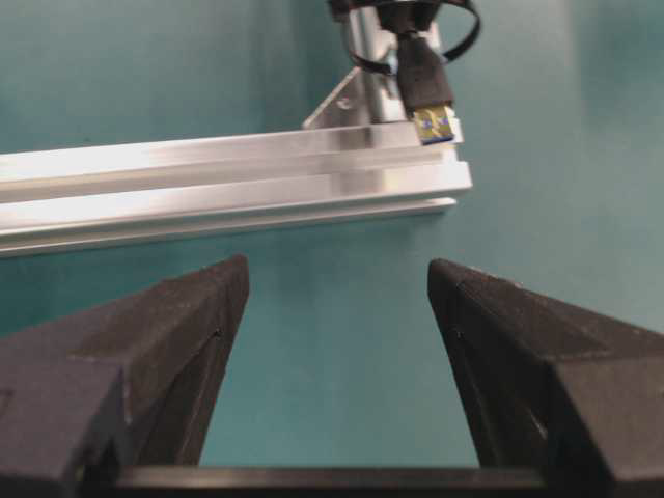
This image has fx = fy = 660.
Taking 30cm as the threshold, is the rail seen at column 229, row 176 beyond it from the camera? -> No.
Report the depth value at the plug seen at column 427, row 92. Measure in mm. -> Roughly 221mm.
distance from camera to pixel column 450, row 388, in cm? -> Roughly 25.6cm.
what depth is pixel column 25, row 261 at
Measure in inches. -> Roughly 9.7in.
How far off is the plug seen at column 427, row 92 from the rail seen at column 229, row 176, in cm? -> Roughly 7.7cm.
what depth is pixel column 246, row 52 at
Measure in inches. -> Roughly 11.1in.
